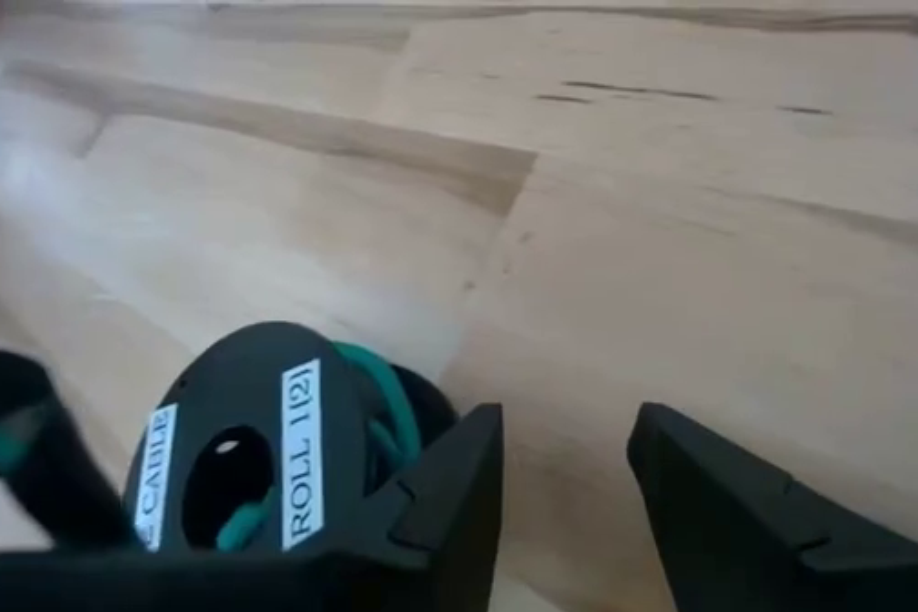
### is the gripper right of the small black spool seen at (244,458)
[A] No
[B] Yes
[B]

